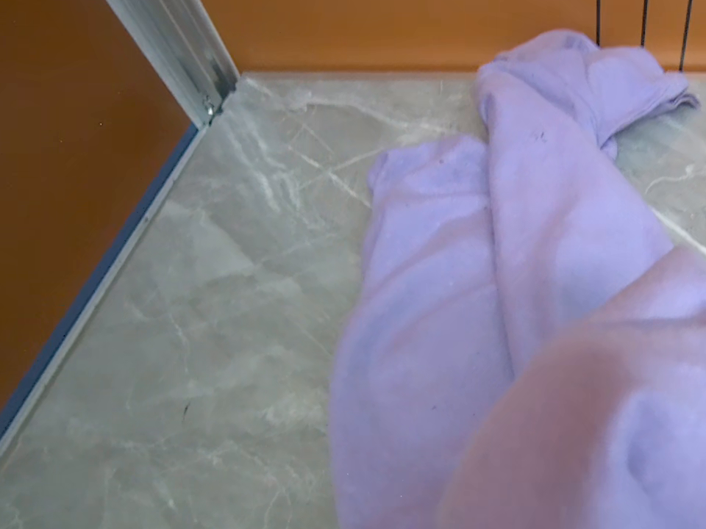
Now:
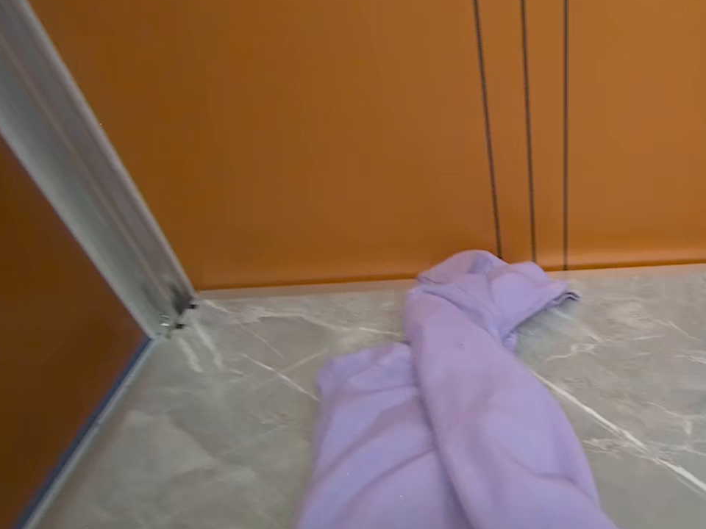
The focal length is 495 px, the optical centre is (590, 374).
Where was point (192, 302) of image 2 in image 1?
[235, 84]
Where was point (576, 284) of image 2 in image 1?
[697, 86]
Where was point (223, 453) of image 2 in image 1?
[265, 259]
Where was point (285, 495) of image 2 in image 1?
[332, 315]
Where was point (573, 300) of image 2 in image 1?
[692, 107]
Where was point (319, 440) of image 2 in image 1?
[369, 251]
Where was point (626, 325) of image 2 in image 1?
out of view
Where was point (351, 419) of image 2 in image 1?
[407, 228]
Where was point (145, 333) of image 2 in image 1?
[190, 121]
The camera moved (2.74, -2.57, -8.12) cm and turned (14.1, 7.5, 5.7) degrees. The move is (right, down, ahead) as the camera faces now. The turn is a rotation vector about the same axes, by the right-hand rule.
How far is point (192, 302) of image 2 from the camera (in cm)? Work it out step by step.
In image 1: (235, 84)
Lens distortion: small, but non-square pixels can throw off triangulation
Depth ≈ 49.9 cm
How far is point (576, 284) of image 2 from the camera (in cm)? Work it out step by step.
In image 1: (697, 86)
Lens distortion: small, but non-square pixels can throw off triangulation
Depth ≈ 51.5 cm
